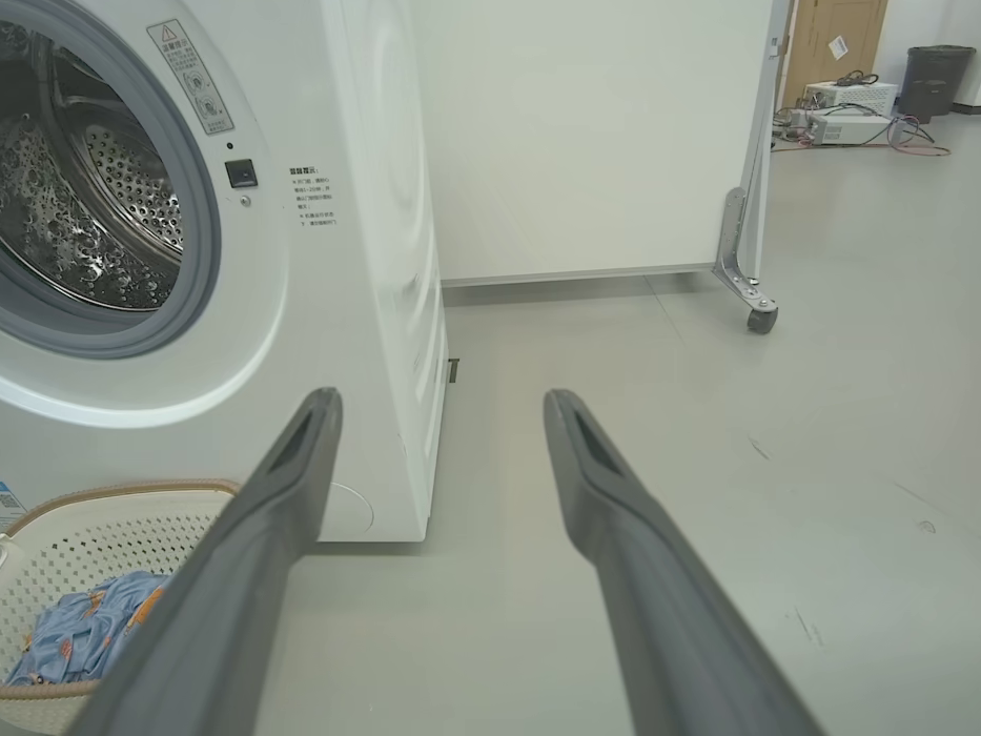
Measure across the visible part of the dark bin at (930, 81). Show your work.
Physical span ≈ 22.3 cm
Edges: (906, 77), (958, 87)
Span in pixels = √((958 - 906)² + (87 - 77)²) = 53 px
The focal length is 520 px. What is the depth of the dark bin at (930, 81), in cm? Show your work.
Depth = focal length × physical span / span in pixels = 520 × 22.3 / 53 = 218.8 cm
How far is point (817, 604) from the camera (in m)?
0.518
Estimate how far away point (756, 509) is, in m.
0.629
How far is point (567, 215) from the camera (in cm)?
103.6
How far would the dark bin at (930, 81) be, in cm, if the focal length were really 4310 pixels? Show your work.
Depth = focal length × physical span / span in pixels = 4310 × 22.3 / 53 = 1813.5 cm
